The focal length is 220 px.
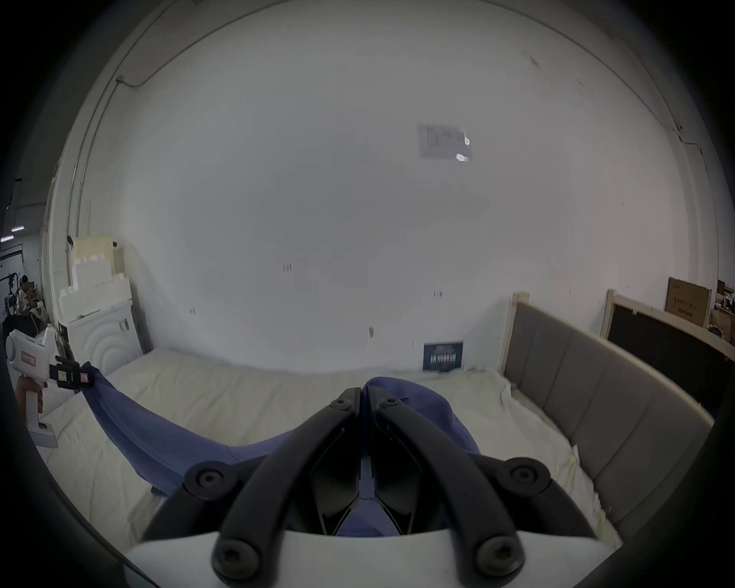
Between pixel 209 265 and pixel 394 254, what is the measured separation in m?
0.880

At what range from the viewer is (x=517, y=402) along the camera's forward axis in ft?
1.731

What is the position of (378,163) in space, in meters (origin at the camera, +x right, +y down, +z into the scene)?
(0.041, -0.506, 0.745)

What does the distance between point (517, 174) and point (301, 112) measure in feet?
3.217

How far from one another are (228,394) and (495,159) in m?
1.440

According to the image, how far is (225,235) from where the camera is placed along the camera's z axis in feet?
2.783

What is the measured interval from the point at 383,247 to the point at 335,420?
2.538 ft

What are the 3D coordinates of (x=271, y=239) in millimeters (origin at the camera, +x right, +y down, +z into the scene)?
(-402, -229, 836)

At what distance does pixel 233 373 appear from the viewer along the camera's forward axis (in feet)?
2.781

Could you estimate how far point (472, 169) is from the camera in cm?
71.6

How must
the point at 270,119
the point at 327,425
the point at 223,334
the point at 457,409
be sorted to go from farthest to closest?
the point at 223,334, the point at 270,119, the point at 457,409, the point at 327,425

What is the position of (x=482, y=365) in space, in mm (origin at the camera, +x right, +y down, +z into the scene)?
(498, 311, 835)

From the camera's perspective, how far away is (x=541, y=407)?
0.467 m

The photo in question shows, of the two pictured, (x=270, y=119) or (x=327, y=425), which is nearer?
(x=327, y=425)

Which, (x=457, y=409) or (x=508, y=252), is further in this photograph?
(x=508, y=252)

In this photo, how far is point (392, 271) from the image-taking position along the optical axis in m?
0.825

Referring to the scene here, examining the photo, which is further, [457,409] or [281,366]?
[281,366]

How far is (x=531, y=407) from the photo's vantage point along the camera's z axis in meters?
0.487

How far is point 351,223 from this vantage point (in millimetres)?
801

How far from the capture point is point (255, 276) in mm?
874

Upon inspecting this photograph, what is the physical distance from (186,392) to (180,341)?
1.889 ft

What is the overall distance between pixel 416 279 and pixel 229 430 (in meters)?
0.842

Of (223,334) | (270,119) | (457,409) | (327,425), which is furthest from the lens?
(223,334)
